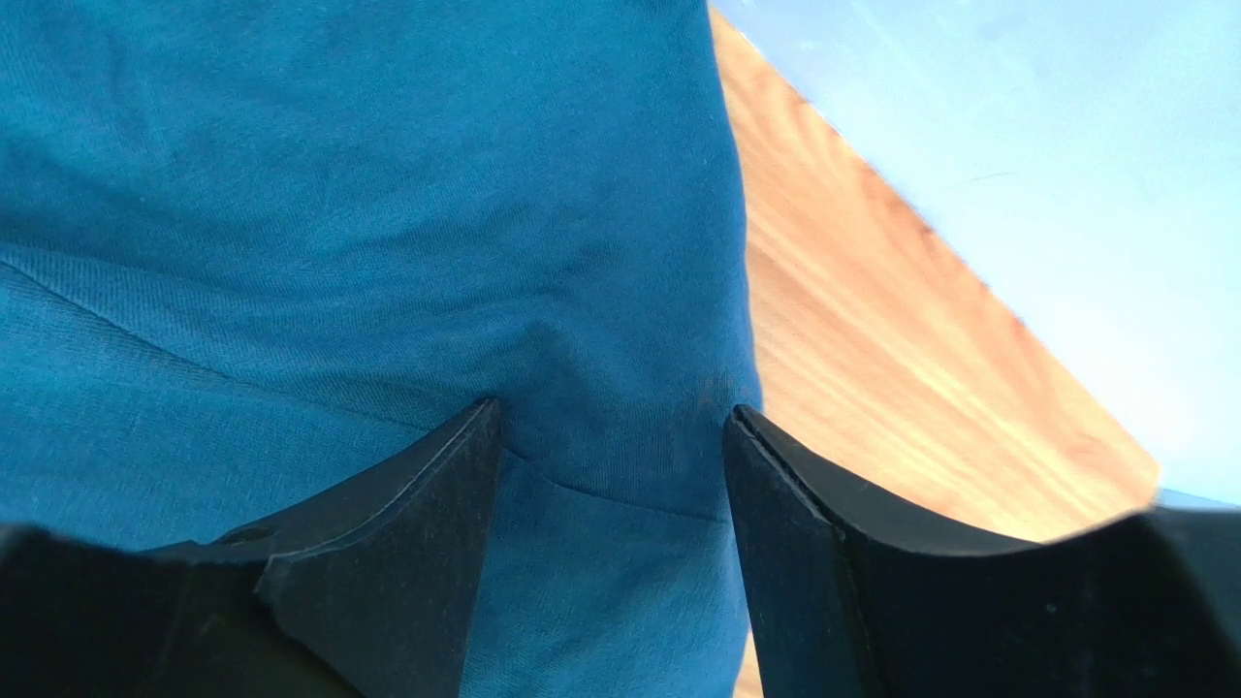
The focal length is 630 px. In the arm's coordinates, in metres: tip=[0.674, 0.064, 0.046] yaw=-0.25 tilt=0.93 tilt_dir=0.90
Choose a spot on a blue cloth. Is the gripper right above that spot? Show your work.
Blue cloth: pixel (372, 209)
Spot straight below the gripper: (585, 410)
Error right in the picture ≈ -0.050 m
Error up in the picture ≈ 0.049 m
Picture right, in the arm's axes = (cos(yaw), sin(yaw)) = (cos(-0.25), sin(-0.25)) = (0.969, -0.247)
Picture up, in the arm's axes = (-sin(yaw), cos(yaw)) = (0.247, 0.969)
Move = error right × picture right + error up × picture up = -0.050 × (0.969, -0.247) + 0.049 × (0.247, 0.969) = (-0.036, 0.060) m
Goal = tip + move = (0.674, 0.064) + (-0.036, 0.060) = (0.638, 0.124) m
Length of the move = √((-0.036)² + 0.060²) = 0.070 m
Lined up (within 0.02 m)? 0.070 ≥ 0.02, so no
